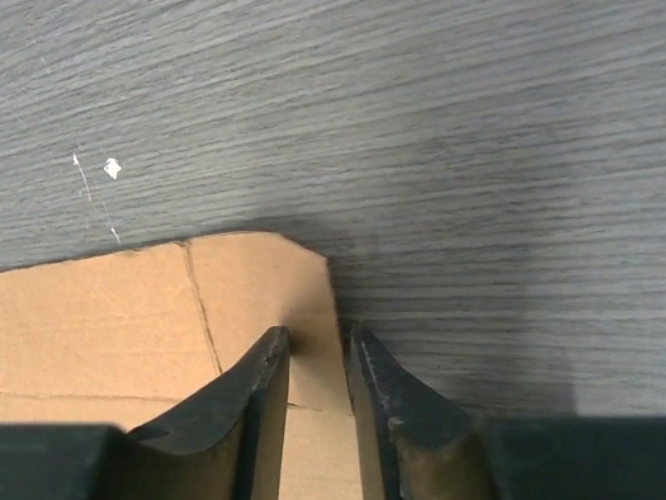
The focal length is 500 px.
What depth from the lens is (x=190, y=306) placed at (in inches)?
7.04

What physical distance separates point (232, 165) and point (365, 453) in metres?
0.096

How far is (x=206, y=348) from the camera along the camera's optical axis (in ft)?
0.592

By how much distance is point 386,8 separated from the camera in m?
0.130

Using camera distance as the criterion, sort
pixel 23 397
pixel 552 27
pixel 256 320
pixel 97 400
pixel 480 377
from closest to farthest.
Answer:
pixel 552 27
pixel 480 377
pixel 256 320
pixel 97 400
pixel 23 397

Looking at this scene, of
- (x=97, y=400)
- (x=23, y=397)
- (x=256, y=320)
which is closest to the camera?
(x=256, y=320)

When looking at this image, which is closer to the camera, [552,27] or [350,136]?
[552,27]

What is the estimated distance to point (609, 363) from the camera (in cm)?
12.2

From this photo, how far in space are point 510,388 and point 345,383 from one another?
0.161 ft

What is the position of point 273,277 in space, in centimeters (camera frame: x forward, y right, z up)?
(15.9, -1.9, -0.9)

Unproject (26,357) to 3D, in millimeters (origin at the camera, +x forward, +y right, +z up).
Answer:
(229, -146, -51)

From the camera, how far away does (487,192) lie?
0.127m

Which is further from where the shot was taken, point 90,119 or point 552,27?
point 90,119

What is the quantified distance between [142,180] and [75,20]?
60 millimetres

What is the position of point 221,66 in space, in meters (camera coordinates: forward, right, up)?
(0.153, -0.034, 0.056)

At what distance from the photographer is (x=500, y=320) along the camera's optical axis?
0.432 feet

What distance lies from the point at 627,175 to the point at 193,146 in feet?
0.405

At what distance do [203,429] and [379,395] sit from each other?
3.3cm

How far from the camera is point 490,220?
128 millimetres

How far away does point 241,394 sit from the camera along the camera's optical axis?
90 mm

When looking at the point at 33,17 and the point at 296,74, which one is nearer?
the point at 296,74

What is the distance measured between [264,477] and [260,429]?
0.51 inches

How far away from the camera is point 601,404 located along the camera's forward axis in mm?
125
